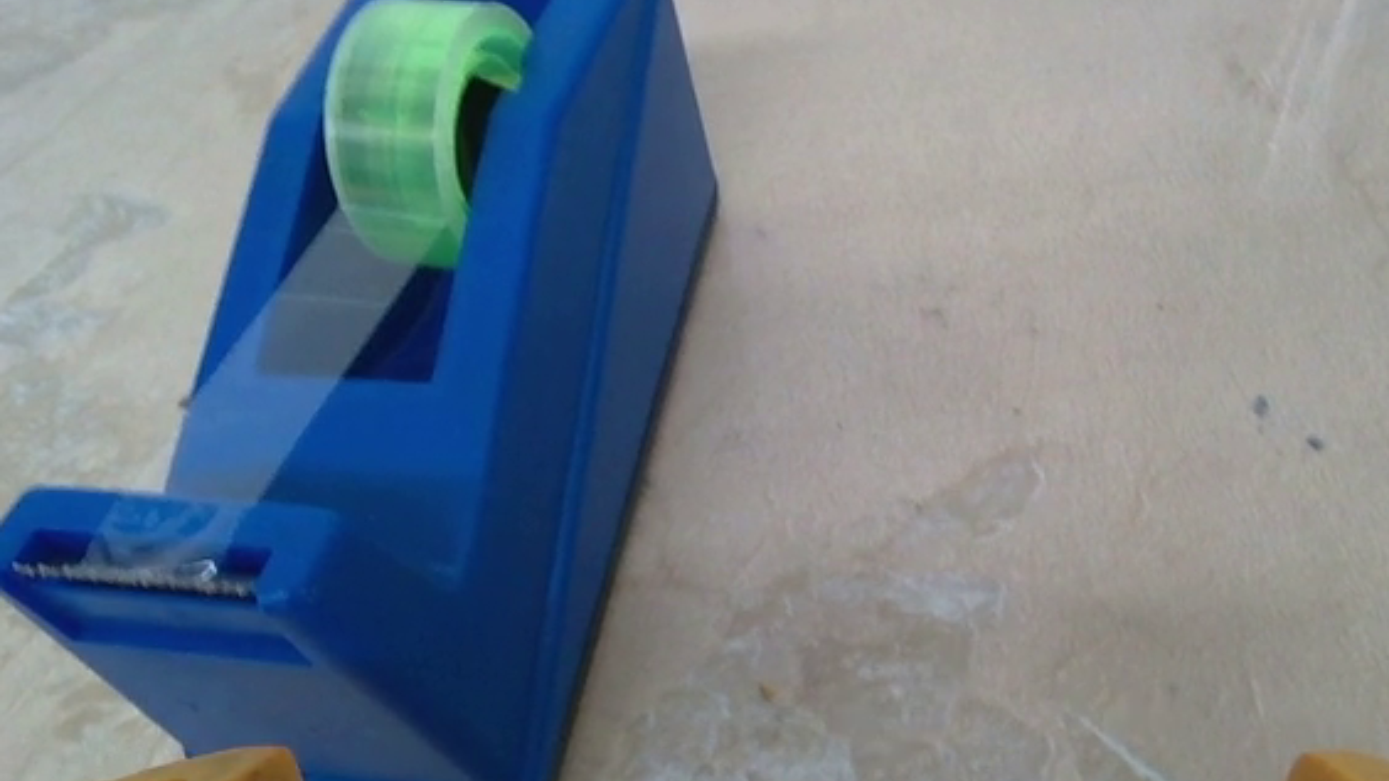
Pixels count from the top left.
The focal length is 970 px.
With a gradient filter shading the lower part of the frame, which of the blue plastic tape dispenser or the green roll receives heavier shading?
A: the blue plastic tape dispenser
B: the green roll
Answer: A: the blue plastic tape dispenser
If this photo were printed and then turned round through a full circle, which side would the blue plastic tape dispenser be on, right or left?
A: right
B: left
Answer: B: left
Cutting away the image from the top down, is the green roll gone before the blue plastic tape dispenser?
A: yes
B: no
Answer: A: yes
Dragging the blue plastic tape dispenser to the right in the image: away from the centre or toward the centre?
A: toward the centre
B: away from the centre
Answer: A: toward the centre
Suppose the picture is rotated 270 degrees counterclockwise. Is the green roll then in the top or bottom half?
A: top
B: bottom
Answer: A: top
